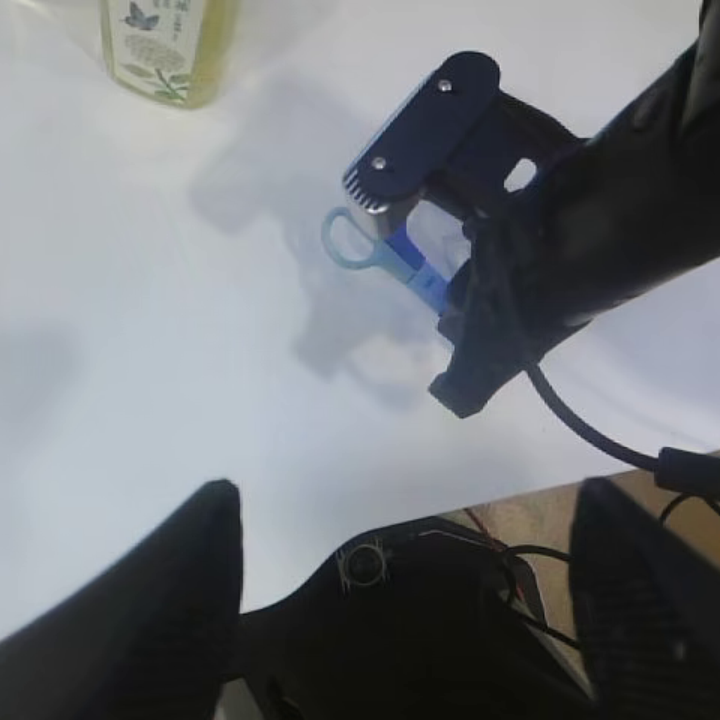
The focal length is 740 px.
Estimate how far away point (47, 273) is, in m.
0.370
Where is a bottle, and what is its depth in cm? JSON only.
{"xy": [165, 45], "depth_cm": 35.1}
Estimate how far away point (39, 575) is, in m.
0.344
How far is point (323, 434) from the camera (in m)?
0.399
